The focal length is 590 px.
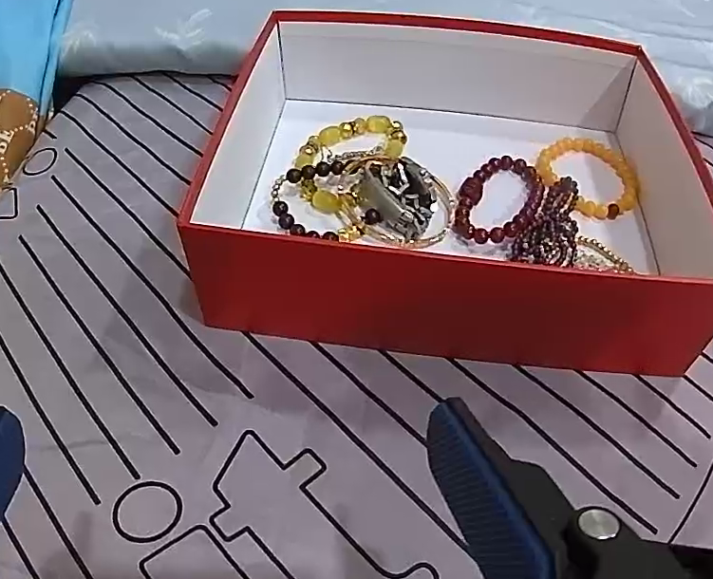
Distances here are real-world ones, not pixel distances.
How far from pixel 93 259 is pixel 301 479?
0.155 m

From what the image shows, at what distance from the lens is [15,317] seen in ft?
0.814

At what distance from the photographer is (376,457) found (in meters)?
0.221

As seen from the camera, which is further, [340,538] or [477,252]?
[477,252]

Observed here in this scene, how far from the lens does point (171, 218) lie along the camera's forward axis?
29.4 centimetres

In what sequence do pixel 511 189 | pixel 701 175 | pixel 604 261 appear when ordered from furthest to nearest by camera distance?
pixel 511 189
pixel 604 261
pixel 701 175

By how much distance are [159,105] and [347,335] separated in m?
0.218

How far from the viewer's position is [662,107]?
28.3 cm

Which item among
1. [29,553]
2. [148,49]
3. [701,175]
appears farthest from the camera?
[148,49]

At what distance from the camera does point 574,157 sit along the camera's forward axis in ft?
1.106

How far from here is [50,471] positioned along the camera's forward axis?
0.204 m

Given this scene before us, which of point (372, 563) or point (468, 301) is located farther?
point (468, 301)

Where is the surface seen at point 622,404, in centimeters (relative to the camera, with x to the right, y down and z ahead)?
(12.0, 5.1, 23.7)

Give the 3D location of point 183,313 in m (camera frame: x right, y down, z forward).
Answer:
(-0.078, 0.012, 0.258)

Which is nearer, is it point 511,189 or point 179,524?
point 179,524

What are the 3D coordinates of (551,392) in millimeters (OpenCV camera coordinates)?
(86, 44, 241)

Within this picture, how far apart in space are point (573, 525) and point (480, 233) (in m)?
0.215

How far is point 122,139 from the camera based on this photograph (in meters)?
0.337

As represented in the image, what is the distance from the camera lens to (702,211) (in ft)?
0.784

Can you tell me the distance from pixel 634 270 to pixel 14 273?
0.324 meters

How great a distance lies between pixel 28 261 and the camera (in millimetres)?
271

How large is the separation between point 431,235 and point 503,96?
0.393 feet

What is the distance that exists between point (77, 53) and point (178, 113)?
9.7cm
